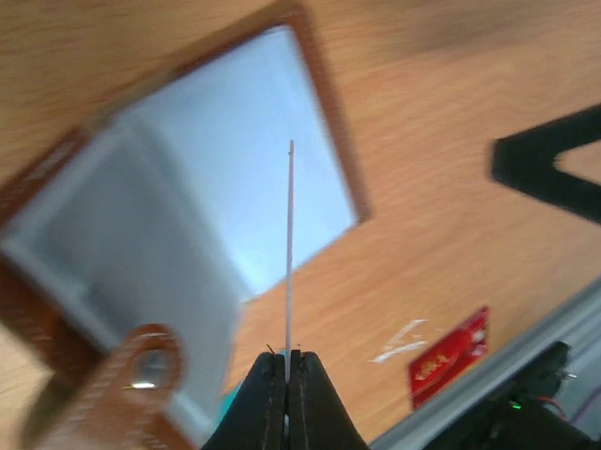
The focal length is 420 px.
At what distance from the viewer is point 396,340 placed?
0.274 meters

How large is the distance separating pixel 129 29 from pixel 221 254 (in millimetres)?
88

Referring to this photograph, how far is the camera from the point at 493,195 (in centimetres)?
27.9

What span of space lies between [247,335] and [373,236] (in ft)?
0.275

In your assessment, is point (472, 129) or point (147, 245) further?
point (472, 129)

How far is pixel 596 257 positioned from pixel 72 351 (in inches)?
18.23

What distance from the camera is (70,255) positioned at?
0.099m

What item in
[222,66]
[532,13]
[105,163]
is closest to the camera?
[105,163]

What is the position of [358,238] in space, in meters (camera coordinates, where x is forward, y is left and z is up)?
(0.222, -0.030, -0.007)

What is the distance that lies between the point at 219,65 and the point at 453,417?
336mm

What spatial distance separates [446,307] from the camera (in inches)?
11.52

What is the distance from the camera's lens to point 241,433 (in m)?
0.060

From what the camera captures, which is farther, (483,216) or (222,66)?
(483,216)

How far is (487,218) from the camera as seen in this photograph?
0.283m

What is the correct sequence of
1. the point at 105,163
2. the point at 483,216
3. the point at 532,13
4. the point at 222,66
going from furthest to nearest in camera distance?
the point at 483,216
the point at 532,13
the point at 222,66
the point at 105,163

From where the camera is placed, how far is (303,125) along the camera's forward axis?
0.177 m

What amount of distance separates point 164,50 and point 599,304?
1.650 feet

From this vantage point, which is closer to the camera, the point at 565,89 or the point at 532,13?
the point at 532,13

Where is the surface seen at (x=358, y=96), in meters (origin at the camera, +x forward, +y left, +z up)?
(0.191, -0.026, 0.058)

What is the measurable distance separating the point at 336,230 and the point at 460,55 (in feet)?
0.367

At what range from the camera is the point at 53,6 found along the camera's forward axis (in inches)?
4.69

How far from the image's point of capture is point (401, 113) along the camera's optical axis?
0.209 metres

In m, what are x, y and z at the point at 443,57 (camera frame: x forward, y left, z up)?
(0.212, -0.071, 0.083)
